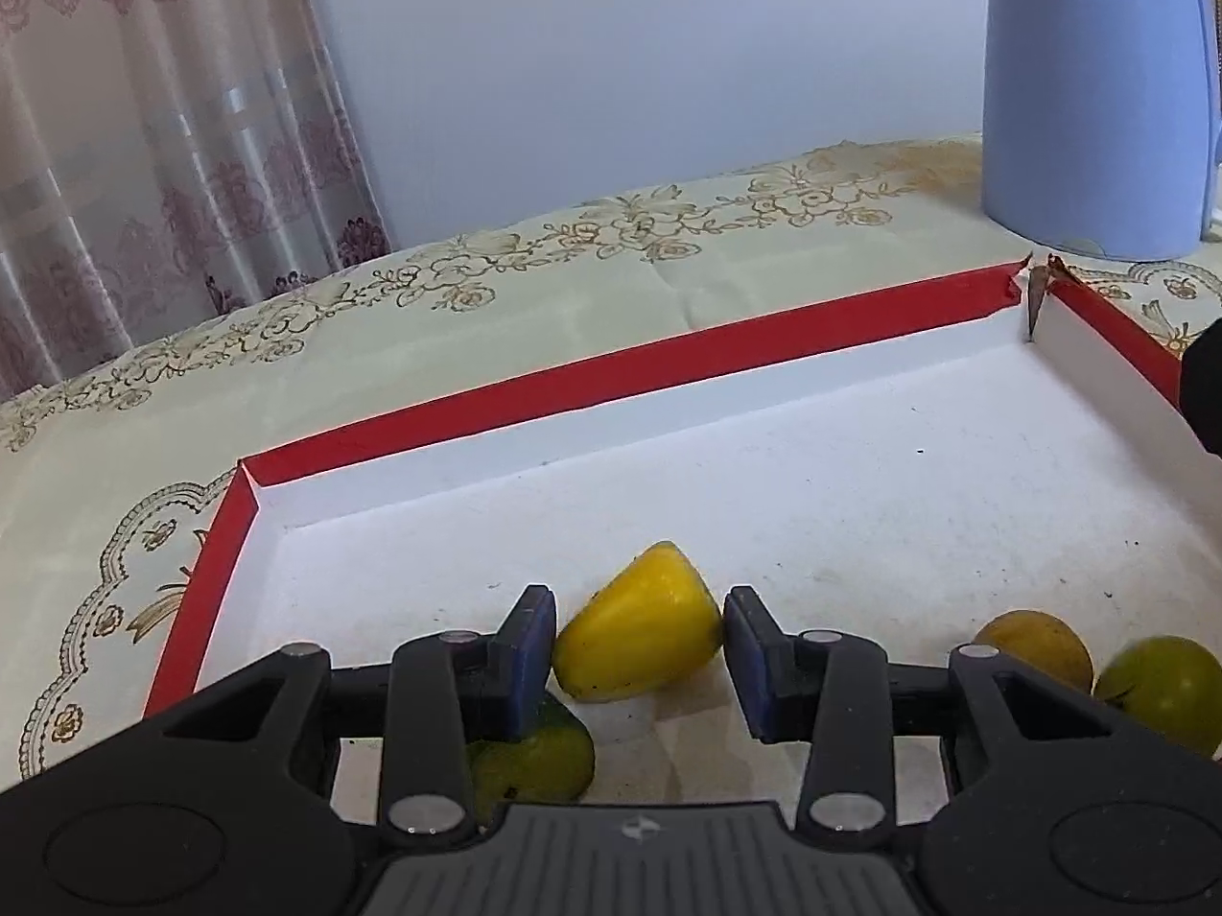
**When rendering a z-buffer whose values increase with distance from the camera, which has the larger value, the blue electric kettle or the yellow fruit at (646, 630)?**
the blue electric kettle

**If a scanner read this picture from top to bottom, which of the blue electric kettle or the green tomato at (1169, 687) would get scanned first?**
the blue electric kettle

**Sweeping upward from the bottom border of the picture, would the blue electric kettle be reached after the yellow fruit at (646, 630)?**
yes

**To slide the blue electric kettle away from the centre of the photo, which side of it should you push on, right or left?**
left

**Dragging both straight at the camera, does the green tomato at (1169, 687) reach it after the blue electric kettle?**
no

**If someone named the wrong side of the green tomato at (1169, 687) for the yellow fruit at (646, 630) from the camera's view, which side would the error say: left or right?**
right

